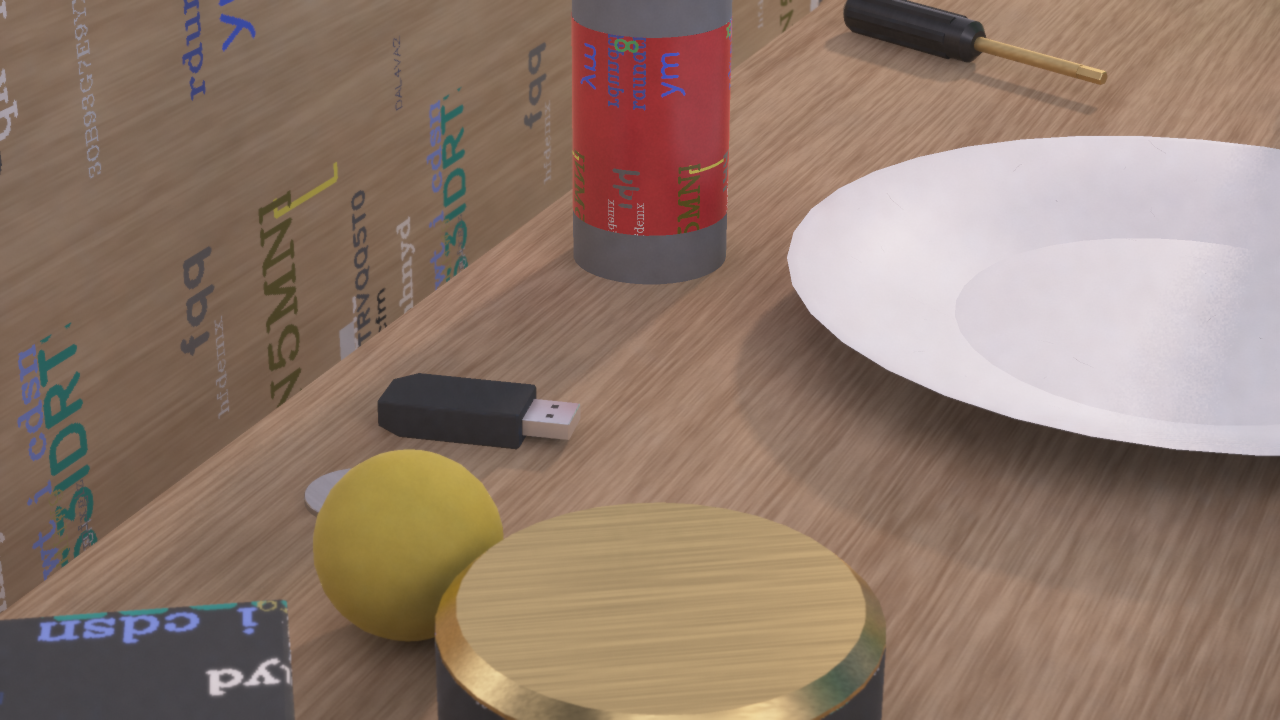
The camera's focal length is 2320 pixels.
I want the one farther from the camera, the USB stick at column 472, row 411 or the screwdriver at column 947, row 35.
the screwdriver
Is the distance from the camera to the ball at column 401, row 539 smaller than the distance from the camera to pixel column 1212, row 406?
yes
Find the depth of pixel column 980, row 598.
approximately 19.9 inches
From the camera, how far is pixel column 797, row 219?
approximately 27.9 inches
